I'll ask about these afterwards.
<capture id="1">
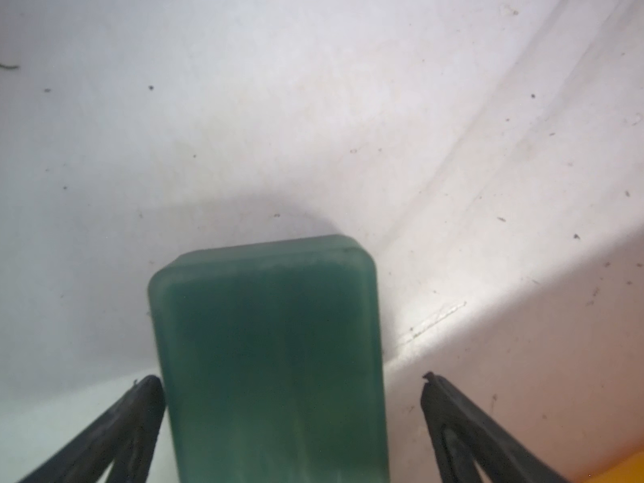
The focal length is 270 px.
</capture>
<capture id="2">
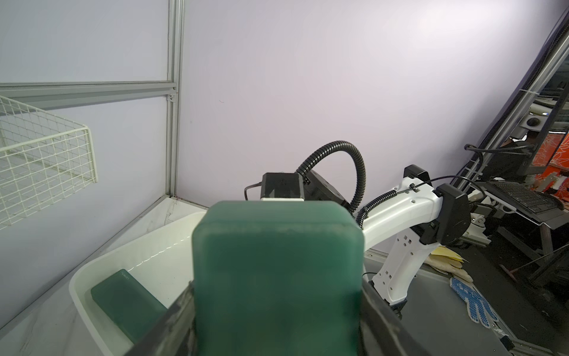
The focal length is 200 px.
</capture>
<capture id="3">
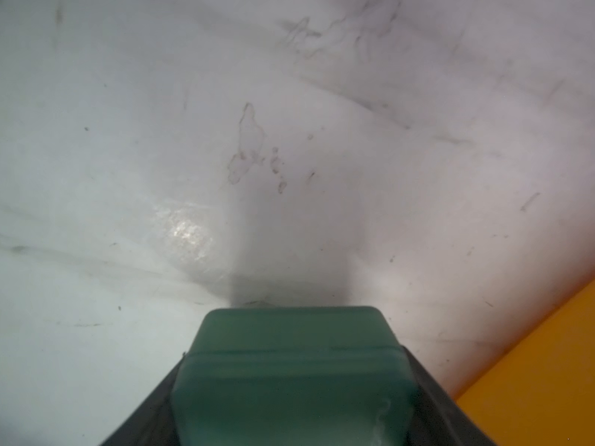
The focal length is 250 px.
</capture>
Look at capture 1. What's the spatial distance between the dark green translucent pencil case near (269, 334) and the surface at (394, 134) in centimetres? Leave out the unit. 7.7
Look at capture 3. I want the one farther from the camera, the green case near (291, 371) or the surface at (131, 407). surface at (131, 407)
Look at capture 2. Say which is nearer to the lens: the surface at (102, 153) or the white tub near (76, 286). white tub near (76, 286)
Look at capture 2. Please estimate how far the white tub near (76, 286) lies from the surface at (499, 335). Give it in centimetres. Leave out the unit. 117.4
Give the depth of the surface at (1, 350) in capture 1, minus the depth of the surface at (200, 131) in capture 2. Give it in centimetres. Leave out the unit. -63.8
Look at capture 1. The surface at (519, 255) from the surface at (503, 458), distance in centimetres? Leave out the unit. 7.0
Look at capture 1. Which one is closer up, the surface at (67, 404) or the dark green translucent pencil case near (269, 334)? dark green translucent pencil case near (269, 334)
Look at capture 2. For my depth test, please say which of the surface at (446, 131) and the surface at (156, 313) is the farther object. surface at (446, 131)
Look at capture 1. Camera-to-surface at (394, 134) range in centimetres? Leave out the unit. 10.0
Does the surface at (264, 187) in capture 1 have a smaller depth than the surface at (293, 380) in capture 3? no
